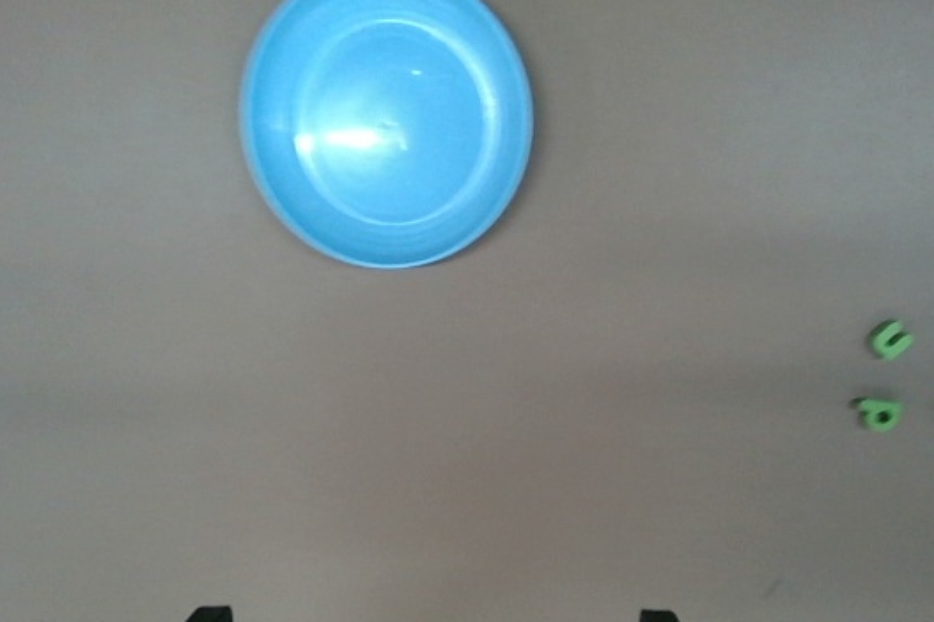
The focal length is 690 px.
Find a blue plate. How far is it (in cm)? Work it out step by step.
Position in the image: (389, 98)
Opposite edges: (241, 115), (530, 115)
Size in the image = 530 - 241 = 289 px
Actual size ≈ 20.0 cm
Depth = focal length × actual size / size in the image = 690 × 20.0 / 289 = 47.8 cm
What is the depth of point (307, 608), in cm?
61.6
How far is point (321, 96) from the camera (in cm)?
48.9
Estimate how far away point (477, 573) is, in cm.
59.8
